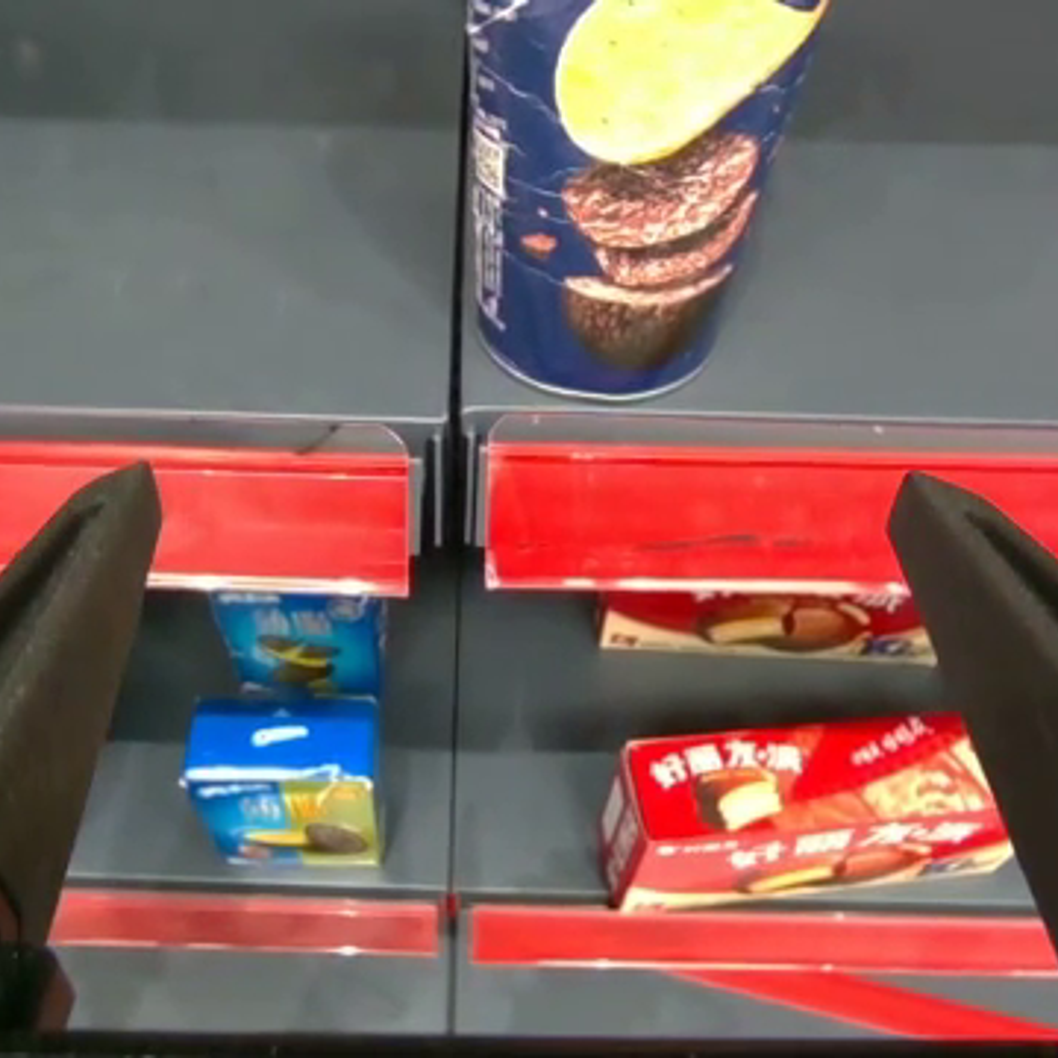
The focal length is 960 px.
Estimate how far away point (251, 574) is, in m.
0.272
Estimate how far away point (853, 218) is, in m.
0.304
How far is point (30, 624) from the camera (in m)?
0.094
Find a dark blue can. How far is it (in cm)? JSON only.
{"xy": [633, 89], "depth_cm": 19.6}
